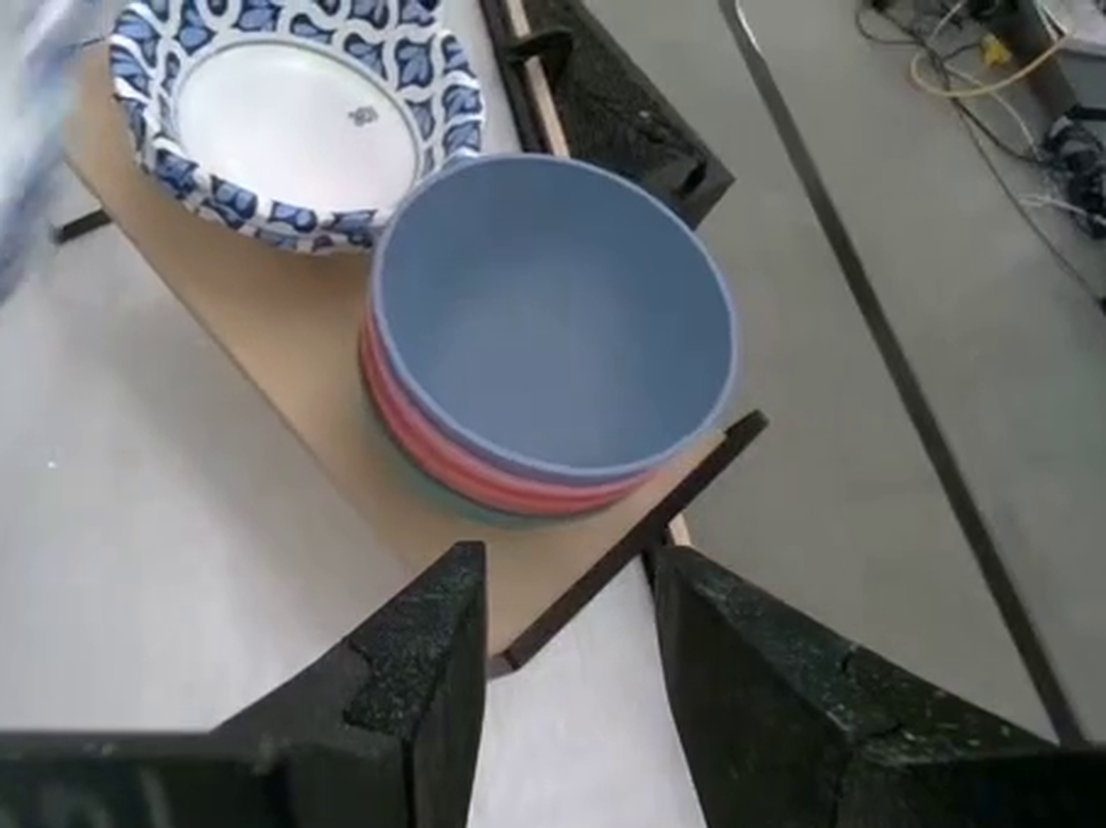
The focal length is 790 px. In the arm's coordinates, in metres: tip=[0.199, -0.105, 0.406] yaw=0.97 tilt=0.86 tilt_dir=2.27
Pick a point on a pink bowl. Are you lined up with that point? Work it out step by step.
Pink bowl: at (505, 490)
Spot straight below the gripper: (313, 765)
Offset right in the picture ≈ 0.040 m
Offset up in the picture ≈ 0.085 m
Picture right, in the arm's axes = (cos(yaw), sin(yaw)) = (cos(0.97), sin(0.97)) = (0.565, 0.825)
Picture up, in the arm's axes = (-sin(yaw), cos(yaw)) = (-0.825, 0.565)
Move = offset right × picture right + offset up × picture up = 0.040 × (0.565, 0.825) + 0.085 × (-0.825, 0.565) = (-0.048, 0.081) m
New position = tip + move = (0.199, -0.105) + (-0.048, 0.081) = (0.151, -0.024) m
Length of the move = √((-0.048)² + 0.081²) = 0.094 m
Lined up (within 0.02 m)? 0.094 ≥ 0.02, so no
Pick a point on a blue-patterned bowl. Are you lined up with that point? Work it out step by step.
Blue-patterned bowl: at (300, 101)
Spot straight below the gripper: (313, 765)
Offset right in the picture ≈ -0.061 m
Offset up in the picture ≈ 0.332 m
Picture right, in the arm's axes = (cos(yaw), sin(yaw)) = (cos(0.97), sin(0.97)) = (0.565, 0.825)
Picture up, in the arm's axes = (-sin(yaw), cos(yaw)) = (-0.825, 0.565)
Move = offset right × picture right + offset up × picture up = -0.061 × (0.565, 0.825) + 0.332 × (-0.825, 0.565) = (-0.308, 0.137) m
New position = tip + move = (0.199, -0.105) + (-0.308, 0.137) = (-0.109, 0.032) m
Length of the move = √((-0.308)² + 0.137²) = 0.337 m
Lined up (within 0.02 m)? 0.337 ≥ 0.02, so no
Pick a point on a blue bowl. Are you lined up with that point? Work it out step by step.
Blue bowl: at (554, 312)
Spot straight below the gripper: (313, 765)
Offset right in the picture ≈ 0.068 m
Offset up in the picture ≈ 0.182 m
Picture right, in the arm's axes = (cos(yaw), sin(yaw)) = (cos(0.97), sin(0.97)) = (0.565, 0.825)
Picture up, in the arm's axes = (-sin(yaw), cos(yaw)) = (-0.825, 0.565)
Move = offset right × picture right + offset up × picture up = 0.068 × (0.565, 0.825) + 0.182 × (-0.825, 0.565) = (-0.112, 0.159) m
New position = tip + move = (0.199, -0.105) + (-0.112, 0.159) = (0.087, 0.054) m
Length of the move = √((-0.112)² + 0.159²) = 0.194 m
Lined up (within 0.02 m)? 0.194 ≥ 0.02, so no
